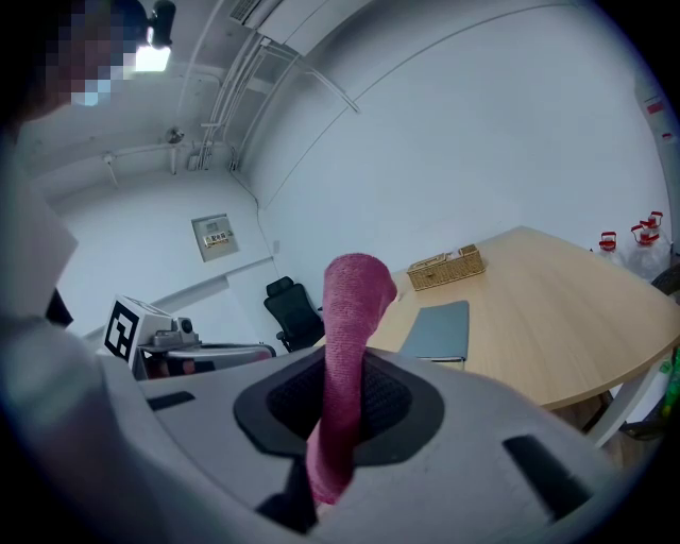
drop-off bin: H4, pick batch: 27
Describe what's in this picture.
A gripper camera view of a white-walled room, with a pink fabric item held in front, a wooden table carrying a wicker basket and a grey-blue folder or notebook, and a black office chair in the back.
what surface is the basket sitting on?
a light wooden table
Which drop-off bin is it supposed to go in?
It goes in bin H4.
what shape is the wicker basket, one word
Rectangular
What's farther from the viewpoint: the spot at pixel [349, 360] or the spot at pixel [375, 205]? Tell me briefly.
the spot at pixel [375, 205]
